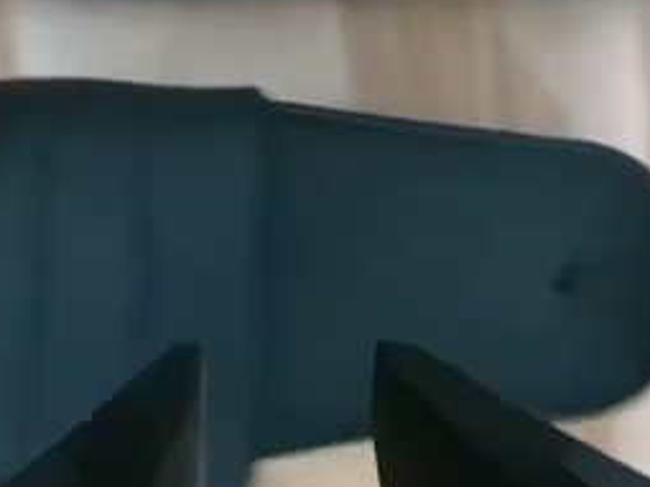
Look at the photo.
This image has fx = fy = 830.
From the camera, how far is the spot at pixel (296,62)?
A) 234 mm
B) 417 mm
A

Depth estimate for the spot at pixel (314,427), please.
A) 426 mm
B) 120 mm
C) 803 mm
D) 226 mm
D

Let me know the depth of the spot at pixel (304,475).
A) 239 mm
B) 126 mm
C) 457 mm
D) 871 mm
A

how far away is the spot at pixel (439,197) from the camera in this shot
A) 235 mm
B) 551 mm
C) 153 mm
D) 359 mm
A

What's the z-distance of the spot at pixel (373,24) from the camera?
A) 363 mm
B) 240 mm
B

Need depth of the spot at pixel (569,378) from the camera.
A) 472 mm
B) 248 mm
B

